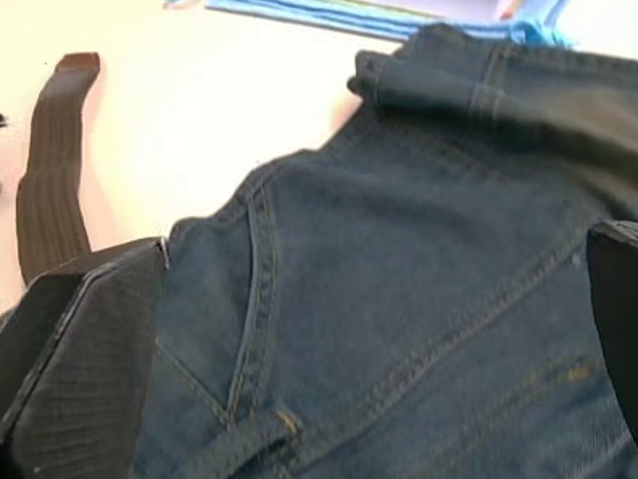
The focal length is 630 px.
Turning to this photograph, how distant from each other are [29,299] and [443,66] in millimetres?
395

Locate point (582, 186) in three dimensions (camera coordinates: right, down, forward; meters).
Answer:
(0.137, -0.028, 0.319)

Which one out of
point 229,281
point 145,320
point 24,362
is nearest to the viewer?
point 24,362

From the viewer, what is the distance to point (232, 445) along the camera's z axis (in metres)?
0.229

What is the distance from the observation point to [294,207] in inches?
13.18

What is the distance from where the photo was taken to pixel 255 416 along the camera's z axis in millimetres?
238

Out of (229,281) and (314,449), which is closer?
(314,449)

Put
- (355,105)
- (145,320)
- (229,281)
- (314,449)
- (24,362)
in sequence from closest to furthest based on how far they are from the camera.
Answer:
(24,362) < (145,320) < (314,449) < (229,281) < (355,105)

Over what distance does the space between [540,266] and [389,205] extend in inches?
3.38

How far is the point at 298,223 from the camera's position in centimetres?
32.4

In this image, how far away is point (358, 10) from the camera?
49.4 centimetres

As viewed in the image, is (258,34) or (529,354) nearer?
(529,354)

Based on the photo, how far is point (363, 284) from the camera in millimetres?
291

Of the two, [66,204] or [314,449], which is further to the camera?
[66,204]

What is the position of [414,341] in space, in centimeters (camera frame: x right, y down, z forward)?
(4.0, 4.3, 26.3)

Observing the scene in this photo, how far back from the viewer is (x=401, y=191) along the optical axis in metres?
0.337

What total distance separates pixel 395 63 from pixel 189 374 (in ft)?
0.738

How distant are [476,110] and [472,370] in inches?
6.14

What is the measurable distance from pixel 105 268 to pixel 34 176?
28.5 cm

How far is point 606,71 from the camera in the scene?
1.335 feet

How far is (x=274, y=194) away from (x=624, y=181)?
18.4 centimetres

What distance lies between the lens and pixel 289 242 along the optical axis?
31.3cm

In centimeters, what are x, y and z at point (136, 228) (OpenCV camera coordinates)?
(-9.5, -0.6, 33.3)
